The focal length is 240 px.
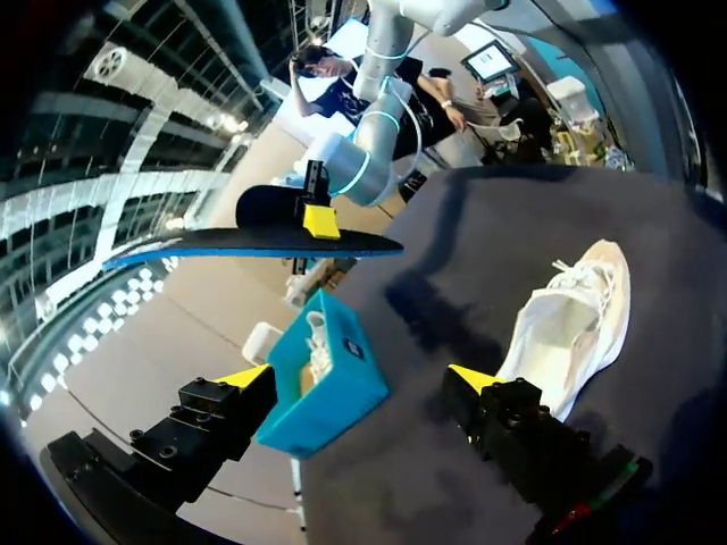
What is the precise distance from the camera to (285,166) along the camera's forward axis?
80.56 inches

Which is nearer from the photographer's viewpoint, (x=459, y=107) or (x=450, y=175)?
(x=450, y=175)

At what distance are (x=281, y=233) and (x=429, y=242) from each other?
55.3 centimetres

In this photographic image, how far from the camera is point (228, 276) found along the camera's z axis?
2.394 metres

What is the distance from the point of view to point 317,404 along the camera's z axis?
15.81 inches

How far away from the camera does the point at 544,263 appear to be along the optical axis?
1.044ft

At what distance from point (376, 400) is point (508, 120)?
2036mm

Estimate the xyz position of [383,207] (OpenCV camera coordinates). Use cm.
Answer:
(22.3, -71.4, 233.1)

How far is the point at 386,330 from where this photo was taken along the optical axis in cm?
57.5

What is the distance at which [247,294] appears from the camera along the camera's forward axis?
246.7 cm

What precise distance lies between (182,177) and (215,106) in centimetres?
185.9

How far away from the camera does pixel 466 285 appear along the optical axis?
0.454 meters

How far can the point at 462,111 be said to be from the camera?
143.7 centimetres

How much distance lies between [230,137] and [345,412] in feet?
22.303

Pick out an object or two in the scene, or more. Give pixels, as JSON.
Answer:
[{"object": "shoe", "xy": [568, 324]}, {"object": "insole", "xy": [251, 241]}]

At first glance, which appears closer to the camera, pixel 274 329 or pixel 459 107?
pixel 459 107

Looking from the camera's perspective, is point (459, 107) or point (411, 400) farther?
point (459, 107)

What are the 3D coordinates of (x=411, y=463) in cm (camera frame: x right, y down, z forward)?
(8.0, 29.1, 28.9)
